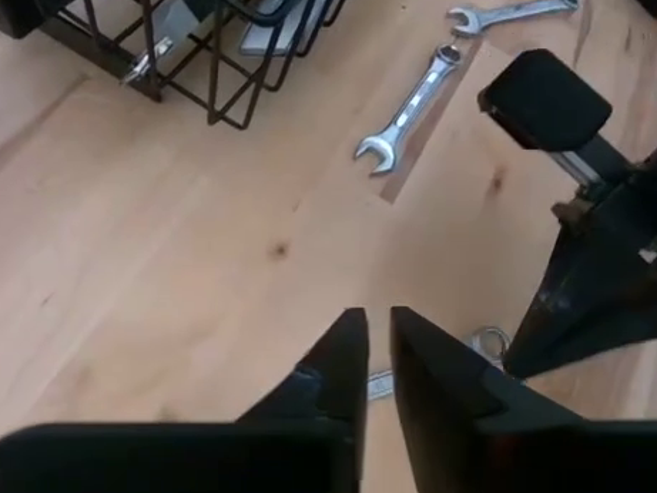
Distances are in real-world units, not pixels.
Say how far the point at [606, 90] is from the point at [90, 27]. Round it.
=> 35 cm
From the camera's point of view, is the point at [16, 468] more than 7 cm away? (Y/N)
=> N
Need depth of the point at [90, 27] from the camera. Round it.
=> 22 cm
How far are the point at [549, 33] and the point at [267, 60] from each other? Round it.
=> 25 cm
